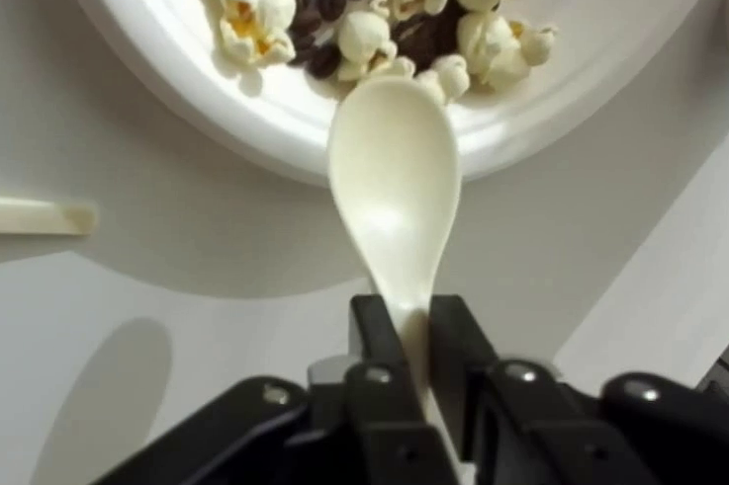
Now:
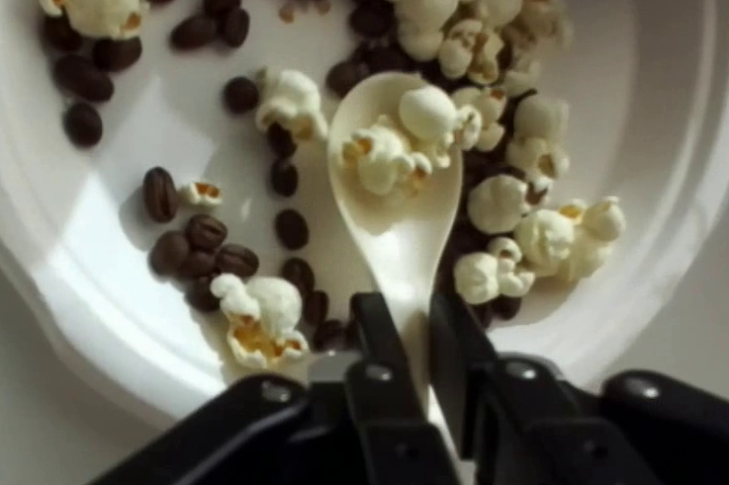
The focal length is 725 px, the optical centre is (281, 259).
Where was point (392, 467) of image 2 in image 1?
on the gripper
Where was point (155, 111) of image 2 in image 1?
out of view
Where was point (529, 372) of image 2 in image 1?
on the gripper
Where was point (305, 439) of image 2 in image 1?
on the gripper
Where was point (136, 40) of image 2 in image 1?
out of view
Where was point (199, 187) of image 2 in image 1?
out of view
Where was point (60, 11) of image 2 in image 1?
out of view
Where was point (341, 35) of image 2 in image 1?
out of view
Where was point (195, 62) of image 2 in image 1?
out of view
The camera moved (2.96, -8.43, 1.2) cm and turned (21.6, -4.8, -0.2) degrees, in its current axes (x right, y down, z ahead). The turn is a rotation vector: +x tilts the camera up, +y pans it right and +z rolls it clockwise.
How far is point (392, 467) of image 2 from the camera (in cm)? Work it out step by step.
Match in image 1: it moves with the camera, so can't triangulate
Estimated depth ≈ 9.4 cm
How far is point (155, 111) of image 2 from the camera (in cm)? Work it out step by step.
Match in image 1: out of view, so can't triangulate
Estimated depth ≈ 17.3 cm
